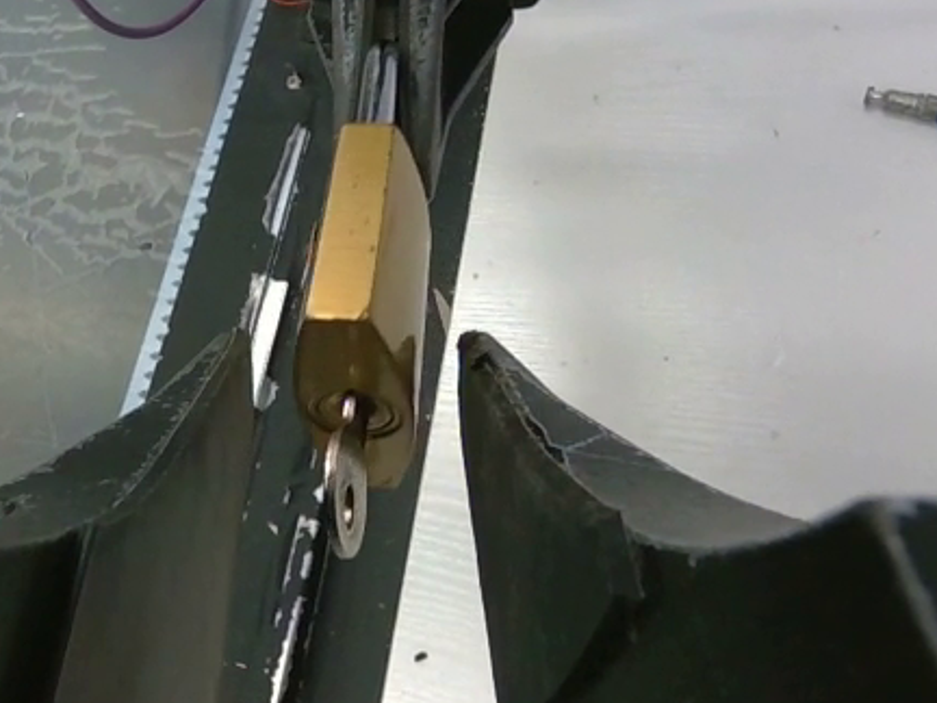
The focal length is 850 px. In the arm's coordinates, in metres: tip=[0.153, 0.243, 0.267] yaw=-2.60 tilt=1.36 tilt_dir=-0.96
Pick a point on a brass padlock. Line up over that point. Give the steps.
Brass padlock: pixel (358, 352)
Going straight down, the gripper lands at: (532, 539)
Error right in the picture ≈ 0.010 m, ignoring height (the point only appears left of the landing spot because of the viewpoint)
Error up in the picture ≈ -0.012 m, ignoring height (the point only appears above the landing spot because of the viewpoint)
Picture right, in the arm's axes = (cos(yaw), sin(yaw)) = (cos(-2.60), sin(-2.60)) = (-0.857, -0.516)
Picture up, in the arm's axes = (-sin(yaw), cos(yaw)) = (0.516, -0.857)
Move = error right · picture right + error up · picture up = 0.010 · (-0.857, -0.516) + (-0.012) · (0.516, -0.857) = (-0.015, 0.005) m
New position = tip + move = (0.153, 0.243) + (-0.015, 0.005) = (0.138, 0.248) m
Distance to move = √((-0.015)² + 0.005²) = 0.016 m
Lined up before the move (within 0.02 m)? 0.016 < 0.02, so yes
